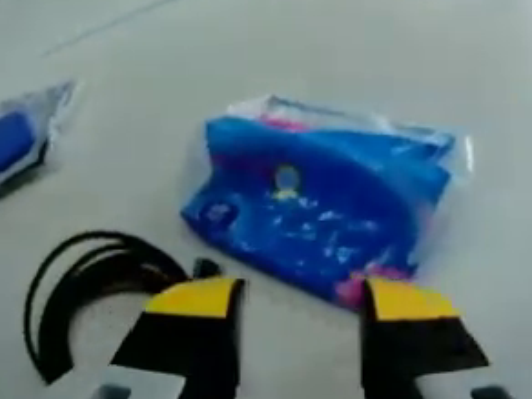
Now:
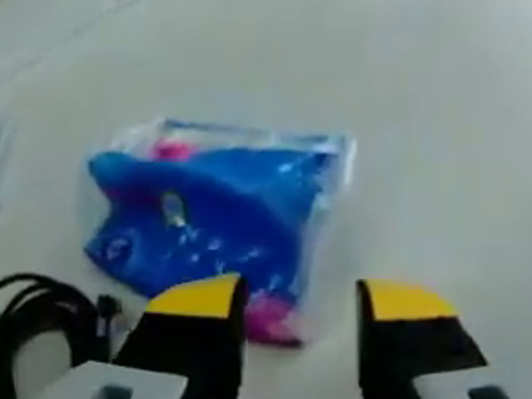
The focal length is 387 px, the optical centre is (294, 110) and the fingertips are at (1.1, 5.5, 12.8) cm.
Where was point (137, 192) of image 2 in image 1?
[246, 160]
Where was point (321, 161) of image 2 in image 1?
[432, 151]
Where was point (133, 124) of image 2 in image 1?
[240, 98]
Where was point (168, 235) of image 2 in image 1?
[278, 205]
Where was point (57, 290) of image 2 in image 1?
[141, 251]
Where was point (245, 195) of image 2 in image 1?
[370, 173]
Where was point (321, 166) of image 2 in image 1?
[433, 155]
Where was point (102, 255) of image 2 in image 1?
[201, 219]
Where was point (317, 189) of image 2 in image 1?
[447, 174]
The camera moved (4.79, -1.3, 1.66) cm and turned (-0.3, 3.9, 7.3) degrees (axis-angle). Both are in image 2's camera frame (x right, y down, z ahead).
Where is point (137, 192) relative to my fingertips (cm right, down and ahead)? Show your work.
Same point in image 1: (246, 160)
Lens distortion: too large to triangulate
Estimated depth: about 18.6 cm
Right of the camera: about -8.2 cm
Down from the camera: about 4.2 cm
Offset = (right, down, depth) - fingertips = (-8.2, 4.2, 18.6) - (1.1, 5.5, 12.8) = (-9.3, -1.3, 5.8) cm
Between the fingers? no
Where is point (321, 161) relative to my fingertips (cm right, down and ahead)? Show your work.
Same point in image 1: (432, 151)
Lens distortion: too large to triangulate
Estimated depth: about 17.8 cm
Right of the camera = (x - centre x) * depth / focal length = (321 - 294) * 17.8 / 387 = 1.2 cm
Down from the camera = (y - centre y) * depth / focal length = (161 - 110) * 17.8 / 387 = 2.3 cm
Offset = (right, down, depth) - fingertips = (1.2, 2.3, 17.8) - (1.1, 5.5, 12.8) = (0.1, -3.2, 5.0) cm
Between the fingers? no
